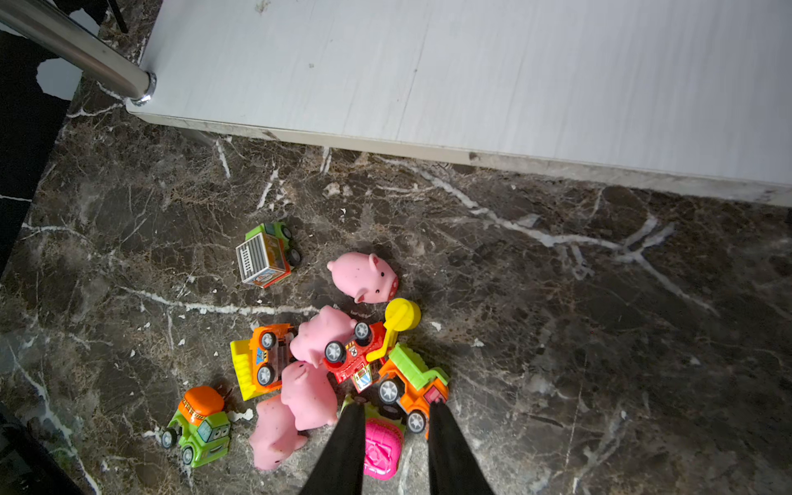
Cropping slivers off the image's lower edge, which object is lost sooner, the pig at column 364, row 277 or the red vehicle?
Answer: the red vehicle
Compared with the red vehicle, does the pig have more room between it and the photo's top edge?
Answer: no
